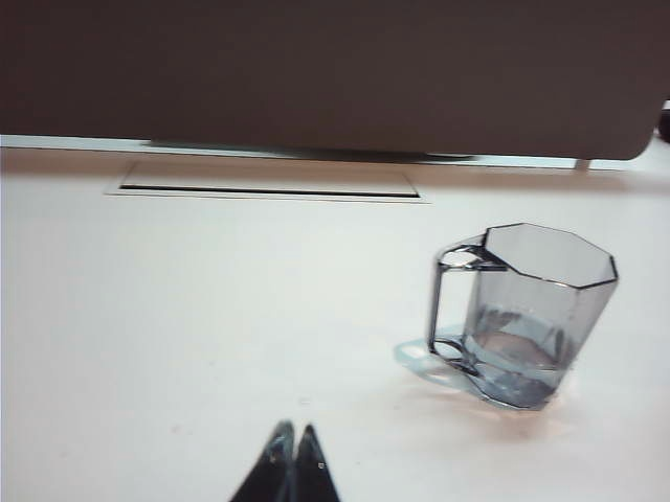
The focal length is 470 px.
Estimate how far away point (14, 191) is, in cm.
55.0
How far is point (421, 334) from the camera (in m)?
0.377
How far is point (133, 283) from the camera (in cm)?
40.8
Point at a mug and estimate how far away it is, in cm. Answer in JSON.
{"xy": [545, 282], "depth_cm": 26.2}
